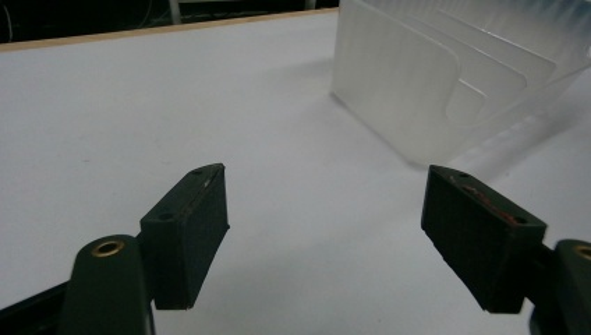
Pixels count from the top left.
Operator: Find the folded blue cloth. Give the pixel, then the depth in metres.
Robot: I can't see the folded blue cloth here.
